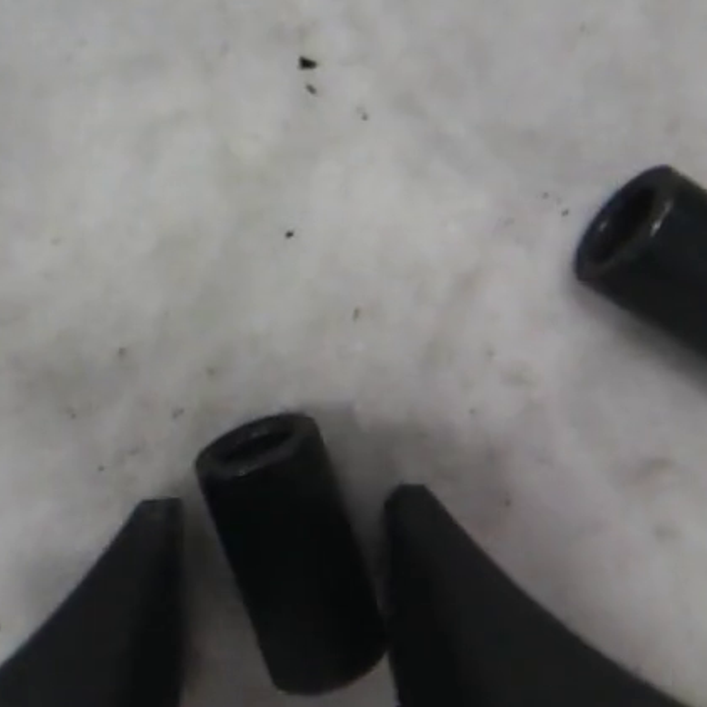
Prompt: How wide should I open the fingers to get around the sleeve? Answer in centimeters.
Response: around 1.7 cm

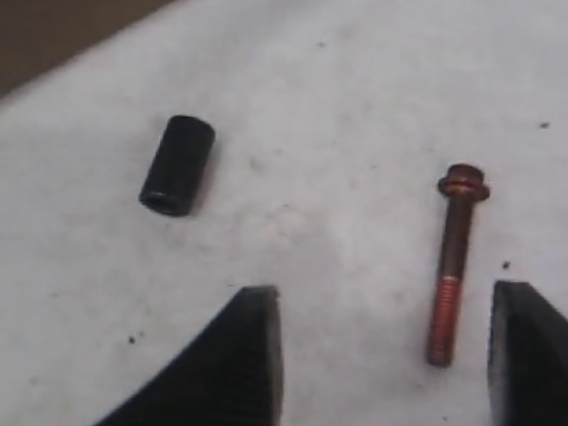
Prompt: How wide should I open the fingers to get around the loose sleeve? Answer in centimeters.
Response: around 1.8 cm

